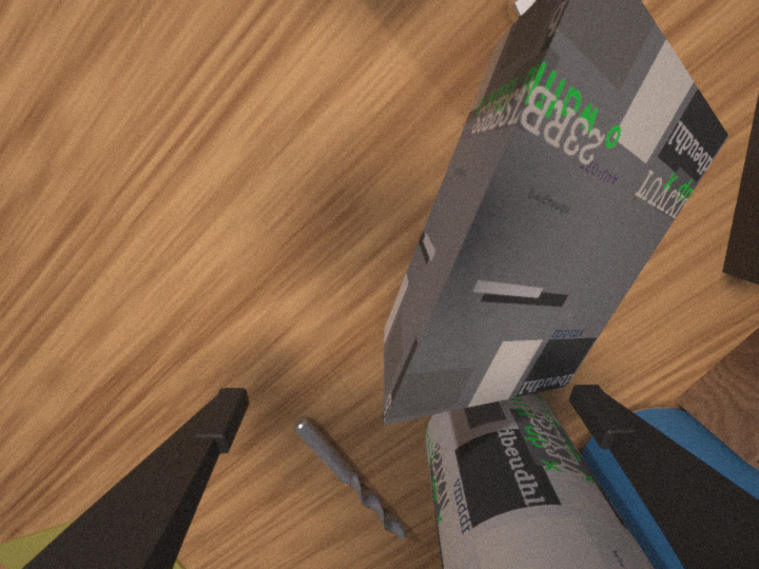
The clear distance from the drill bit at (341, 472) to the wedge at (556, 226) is 6.3 cm.
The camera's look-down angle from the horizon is 69 degrees.
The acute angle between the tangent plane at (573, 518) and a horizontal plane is 90 degrees.
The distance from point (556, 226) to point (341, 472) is 15.8 cm.
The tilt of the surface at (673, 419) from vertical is 0 degrees.
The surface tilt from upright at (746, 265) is 0 degrees.
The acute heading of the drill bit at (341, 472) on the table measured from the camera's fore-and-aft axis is 36 degrees.
